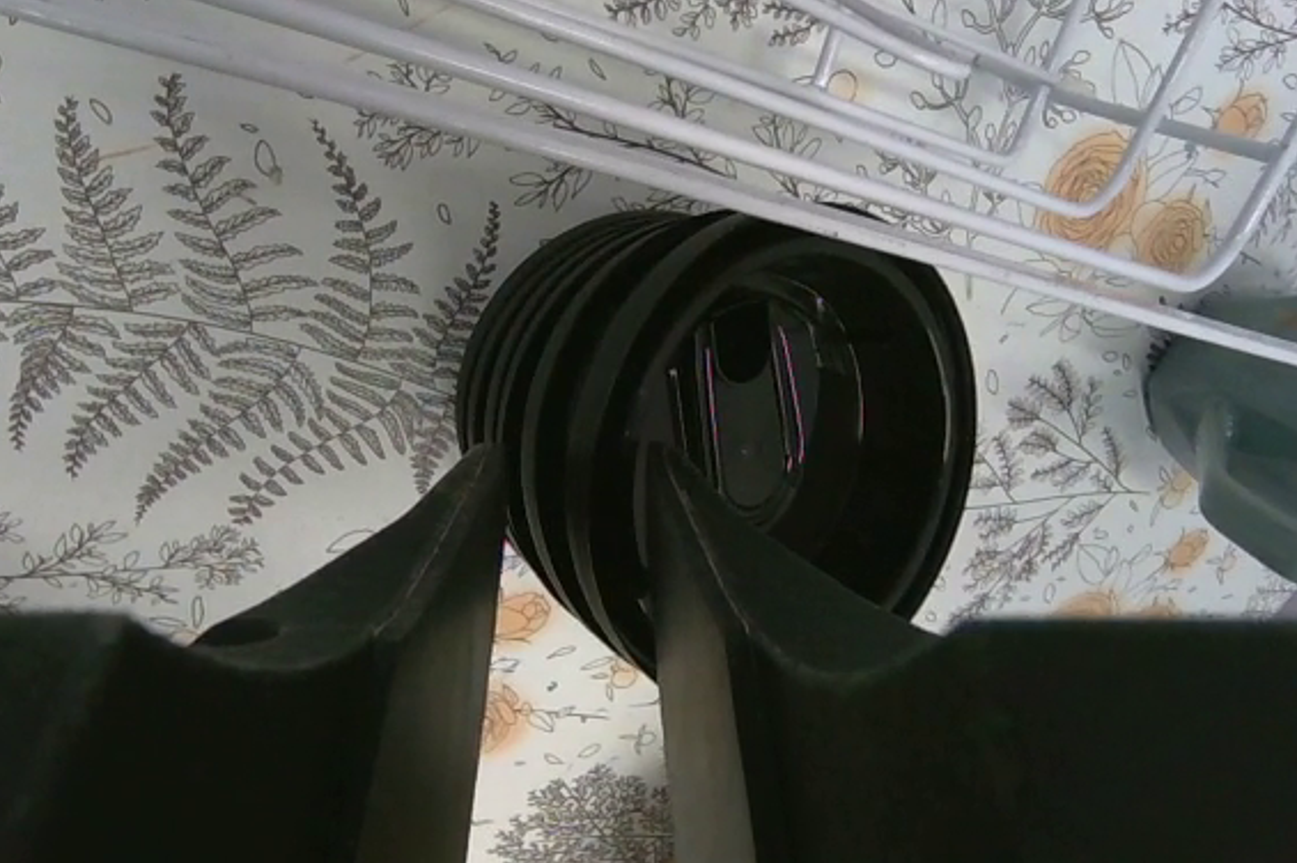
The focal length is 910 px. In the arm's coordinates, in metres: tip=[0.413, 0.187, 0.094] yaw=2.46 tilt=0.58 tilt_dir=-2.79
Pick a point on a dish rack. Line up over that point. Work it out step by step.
Dish rack: at (839, 5)
Spot straight below the gripper: (573, 465)
Gap right in the picture: about 0.090 m
Gap up in the picture: about 0.069 m
Picture right, in the arm's axes = (cos(yaw), sin(yaw)) = (cos(2.46), sin(2.46)) = (-0.777, 0.630)
Picture up, in the arm's axes = (-sin(yaw), cos(yaw)) = (-0.630, -0.777)
Move = gap right * picture right + gap up * picture up = 0.090 * (-0.777, 0.630) + 0.069 * (-0.630, -0.777) = (-0.113, 0.003) m
Goal = tip + move = (0.413, 0.187) + (-0.113, 0.003) = (0.300, 0.190) m
Distance to move = sqrt((-0.113)^2 + 0.003^2) = 0.113 m
Already lined up (within 0.02 m)? 0.113 >= 0.02, so no
